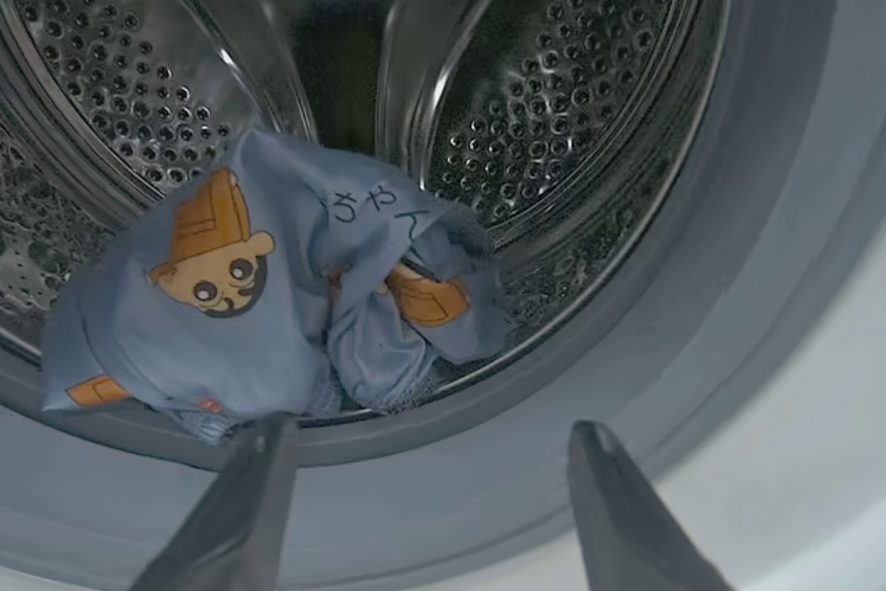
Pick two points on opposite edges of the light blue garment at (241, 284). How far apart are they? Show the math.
Real span ≈ 17.4 cm
Edges: (51, 317), (487, 242)
Span in pixels = √((487 - 51)² + (317 - 242)²) = 442 px
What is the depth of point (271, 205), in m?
0.221
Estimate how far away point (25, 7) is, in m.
0.434
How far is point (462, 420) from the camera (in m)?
0.241
